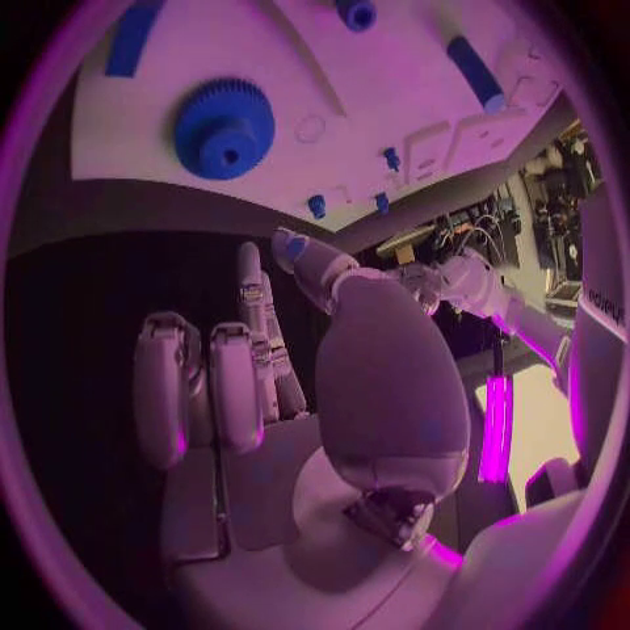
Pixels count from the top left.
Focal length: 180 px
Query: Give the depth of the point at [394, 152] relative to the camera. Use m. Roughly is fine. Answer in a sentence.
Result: The camera is separated from the point at [394, 152] by 0.15 m.
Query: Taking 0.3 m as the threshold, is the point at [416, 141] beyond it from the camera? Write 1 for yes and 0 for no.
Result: 0
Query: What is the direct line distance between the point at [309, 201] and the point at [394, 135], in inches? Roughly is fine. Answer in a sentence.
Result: The actual distance between the point at [309, 201] and the point at [394, 135] is close to 5 in.
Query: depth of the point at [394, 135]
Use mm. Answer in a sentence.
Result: The distance between the lens and the point at [394, 135] is 129 mm.
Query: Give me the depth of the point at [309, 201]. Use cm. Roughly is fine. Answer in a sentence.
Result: From the lens, the point at [309, 201] is about 21 cm away.
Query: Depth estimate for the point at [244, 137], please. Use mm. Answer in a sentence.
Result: The point at [244, 137] is at a depth of 73 mm.
